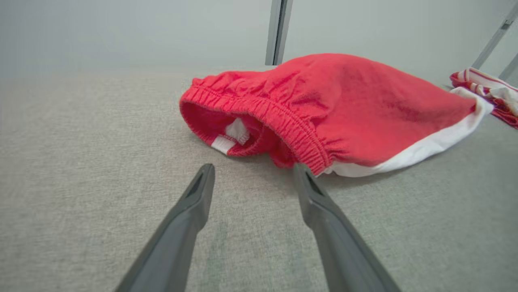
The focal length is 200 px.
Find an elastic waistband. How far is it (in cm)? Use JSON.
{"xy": [283, 122], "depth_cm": 12.8}
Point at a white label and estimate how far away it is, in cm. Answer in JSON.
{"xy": [239, 130], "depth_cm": 18.4}
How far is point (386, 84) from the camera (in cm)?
16.4
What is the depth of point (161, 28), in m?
0.524
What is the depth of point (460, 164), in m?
0.215
